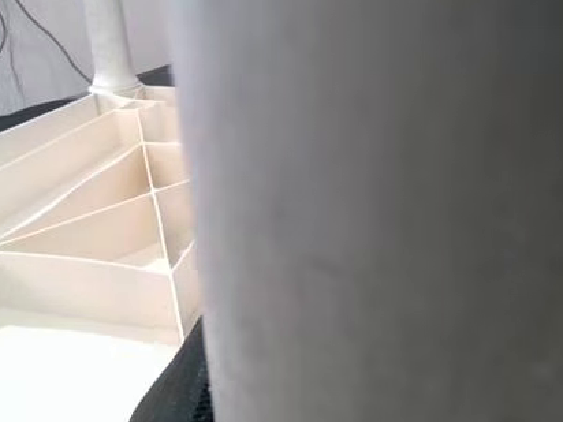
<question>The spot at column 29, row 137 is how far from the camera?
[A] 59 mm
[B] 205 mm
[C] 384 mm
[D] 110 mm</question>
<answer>C</answer>
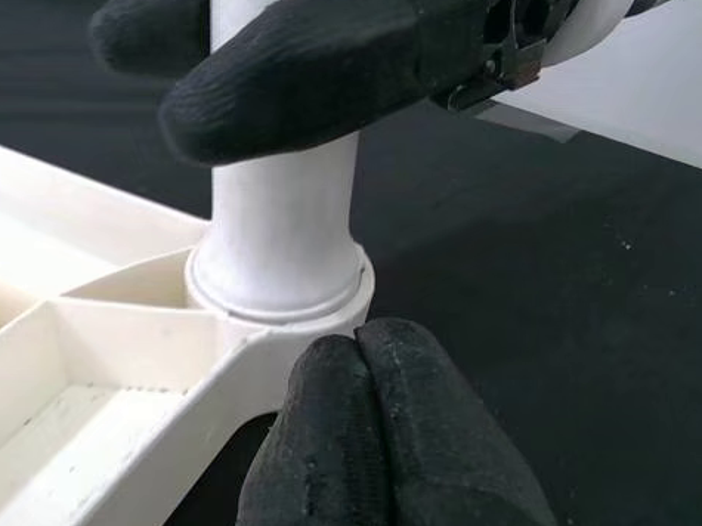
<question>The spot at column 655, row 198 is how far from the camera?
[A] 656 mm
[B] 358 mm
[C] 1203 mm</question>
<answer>B</answer>
